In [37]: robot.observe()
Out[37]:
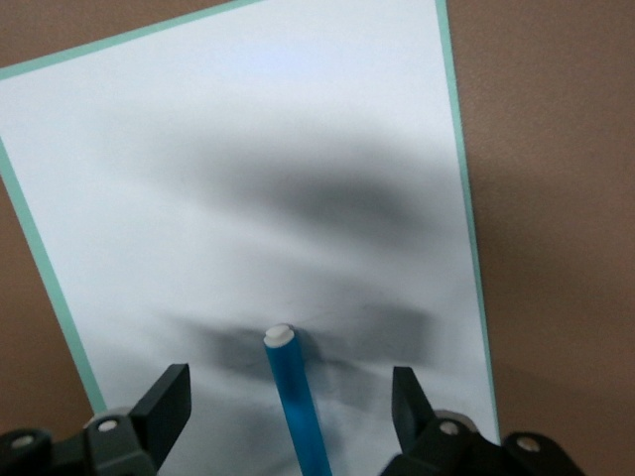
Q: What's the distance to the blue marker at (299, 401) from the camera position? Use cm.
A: 18.9cm
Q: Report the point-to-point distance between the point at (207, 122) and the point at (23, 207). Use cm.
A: 11.0cm
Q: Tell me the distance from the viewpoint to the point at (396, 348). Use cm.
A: 19.1cm
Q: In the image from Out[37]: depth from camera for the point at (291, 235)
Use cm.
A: 18.4cm
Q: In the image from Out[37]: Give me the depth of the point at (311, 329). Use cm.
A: 19.4cm
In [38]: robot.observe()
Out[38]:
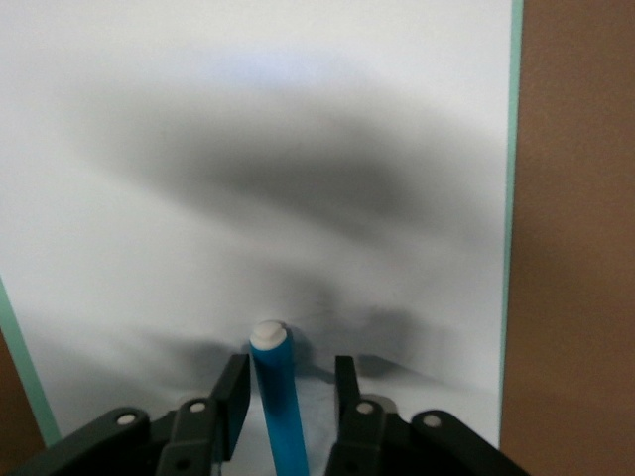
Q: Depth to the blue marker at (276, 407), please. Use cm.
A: 16.0cm
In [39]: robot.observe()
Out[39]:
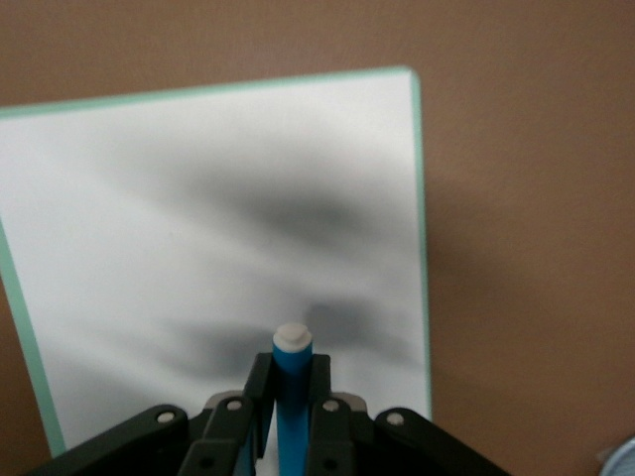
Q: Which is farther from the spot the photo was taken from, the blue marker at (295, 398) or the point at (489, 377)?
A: The point at (489, 377)
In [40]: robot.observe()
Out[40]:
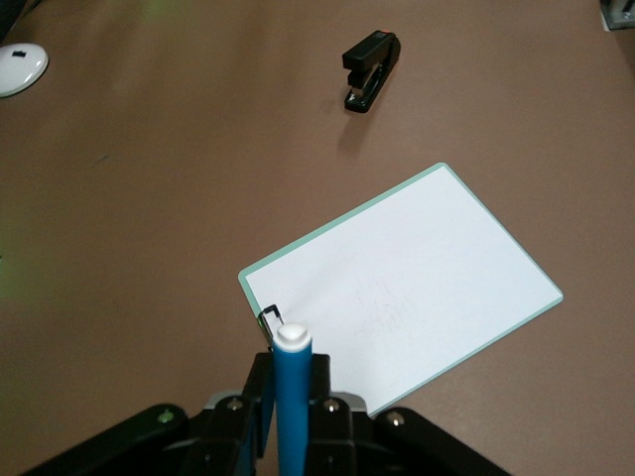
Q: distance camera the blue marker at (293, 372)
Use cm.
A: 14.3cm
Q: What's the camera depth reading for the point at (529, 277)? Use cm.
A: 42.8cm
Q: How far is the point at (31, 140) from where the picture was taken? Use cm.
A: 66.1cm
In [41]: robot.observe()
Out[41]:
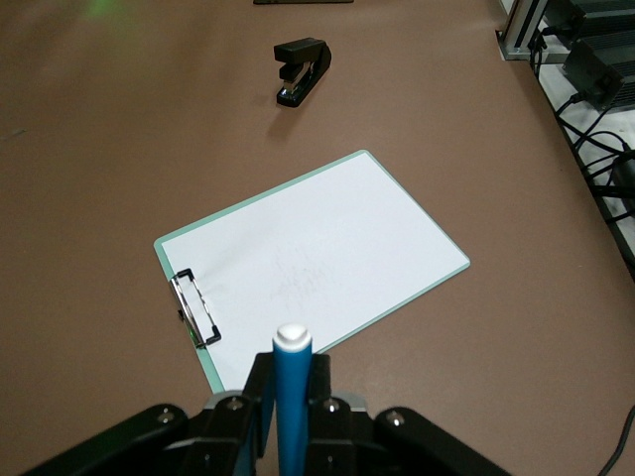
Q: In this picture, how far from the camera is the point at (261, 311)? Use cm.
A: 40.8cm
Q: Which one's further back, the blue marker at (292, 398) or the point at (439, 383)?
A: The point at (439, 383)
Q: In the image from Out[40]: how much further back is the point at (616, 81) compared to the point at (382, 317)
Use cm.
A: 9.6cm
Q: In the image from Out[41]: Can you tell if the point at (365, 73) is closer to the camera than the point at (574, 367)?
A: No
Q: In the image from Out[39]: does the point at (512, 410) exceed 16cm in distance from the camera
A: Yes
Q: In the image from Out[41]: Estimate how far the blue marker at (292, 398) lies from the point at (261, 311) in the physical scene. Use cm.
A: 26.6cm
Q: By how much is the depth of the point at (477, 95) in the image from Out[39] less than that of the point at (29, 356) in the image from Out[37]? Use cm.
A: 3.5cm
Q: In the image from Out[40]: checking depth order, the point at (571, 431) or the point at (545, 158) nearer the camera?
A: The point at (571, 431)
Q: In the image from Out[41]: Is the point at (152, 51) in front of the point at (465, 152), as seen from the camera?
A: No
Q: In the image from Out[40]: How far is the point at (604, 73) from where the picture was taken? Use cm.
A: 53.7cm
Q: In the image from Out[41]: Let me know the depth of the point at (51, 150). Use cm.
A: 55.9cm
